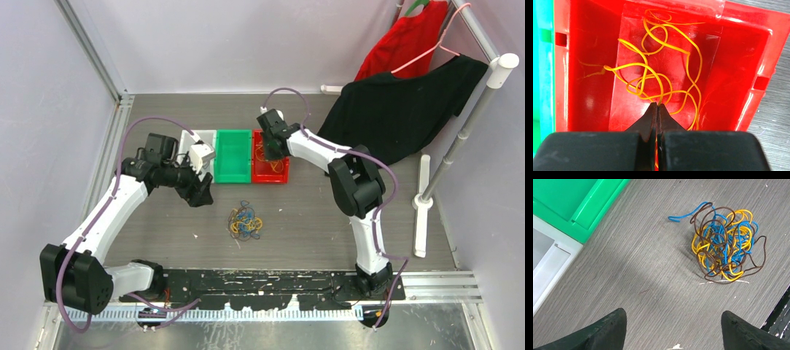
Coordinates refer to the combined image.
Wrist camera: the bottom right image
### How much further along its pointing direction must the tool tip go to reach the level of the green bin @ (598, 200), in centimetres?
12.9 centimetres

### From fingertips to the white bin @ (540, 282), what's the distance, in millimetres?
158 millimetres

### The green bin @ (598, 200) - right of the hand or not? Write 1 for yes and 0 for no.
0

